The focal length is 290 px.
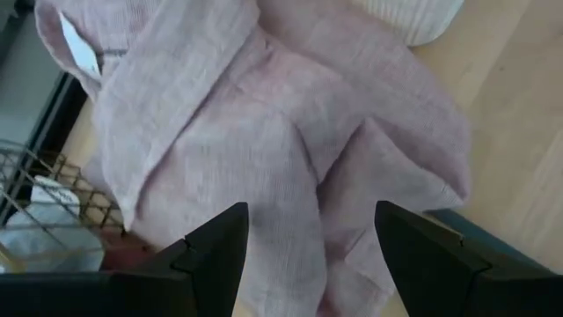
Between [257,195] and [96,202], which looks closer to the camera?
[257,195]

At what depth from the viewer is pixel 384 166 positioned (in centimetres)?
11.8

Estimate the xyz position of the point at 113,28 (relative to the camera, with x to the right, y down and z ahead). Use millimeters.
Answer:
(-80, -62, 131)

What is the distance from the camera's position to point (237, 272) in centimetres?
9.0

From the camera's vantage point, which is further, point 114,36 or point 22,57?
point 22,57

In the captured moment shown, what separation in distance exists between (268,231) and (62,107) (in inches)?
10.62

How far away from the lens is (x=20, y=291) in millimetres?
36

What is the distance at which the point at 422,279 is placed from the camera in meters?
0.076

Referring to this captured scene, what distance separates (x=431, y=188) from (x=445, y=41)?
123mm

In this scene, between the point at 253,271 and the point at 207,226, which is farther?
the point at 253,271

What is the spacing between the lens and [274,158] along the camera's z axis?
0.103m

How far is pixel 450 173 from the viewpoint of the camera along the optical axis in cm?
12.4

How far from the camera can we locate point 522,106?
17.1 cm

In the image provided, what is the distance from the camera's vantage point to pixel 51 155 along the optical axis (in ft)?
0.915

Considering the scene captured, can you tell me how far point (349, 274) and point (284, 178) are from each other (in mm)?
77

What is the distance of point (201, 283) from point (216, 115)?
0.069 meters

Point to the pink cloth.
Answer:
(263,132)

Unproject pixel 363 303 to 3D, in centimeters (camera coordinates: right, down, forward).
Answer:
(4.2, 7.4, 14.8)
